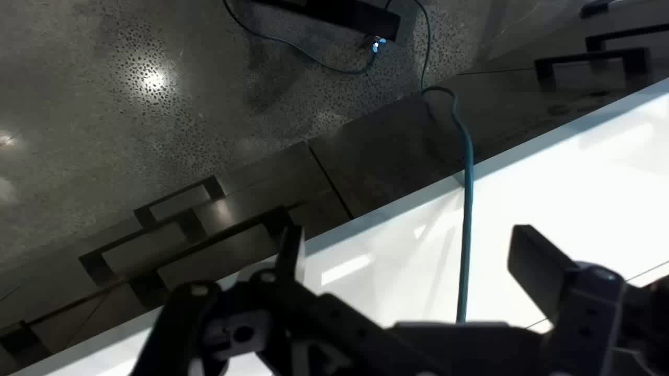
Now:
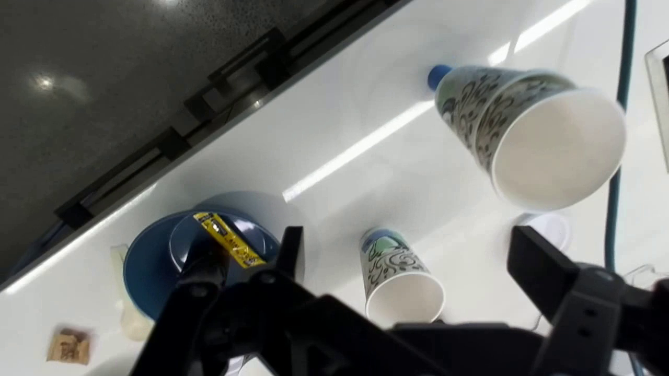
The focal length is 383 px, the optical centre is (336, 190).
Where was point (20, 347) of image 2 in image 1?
out of view
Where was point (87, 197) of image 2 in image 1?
out of view
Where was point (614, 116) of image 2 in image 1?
out of view
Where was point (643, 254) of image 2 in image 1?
out of view
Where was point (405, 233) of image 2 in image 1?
out of view
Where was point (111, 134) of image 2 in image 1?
[27, 238]
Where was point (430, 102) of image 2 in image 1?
hidden
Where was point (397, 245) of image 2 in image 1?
out of view
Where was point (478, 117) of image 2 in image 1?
out of view
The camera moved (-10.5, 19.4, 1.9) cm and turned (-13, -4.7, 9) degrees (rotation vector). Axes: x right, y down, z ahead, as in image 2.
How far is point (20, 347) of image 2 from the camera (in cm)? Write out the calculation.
In image 1: out of view, so can't triangulate
Estimated depth ~ 50.4 cm
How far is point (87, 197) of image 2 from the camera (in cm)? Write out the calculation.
In image 1: out of view, so can't triangulate
Estimated depth ~ 57.1 cm
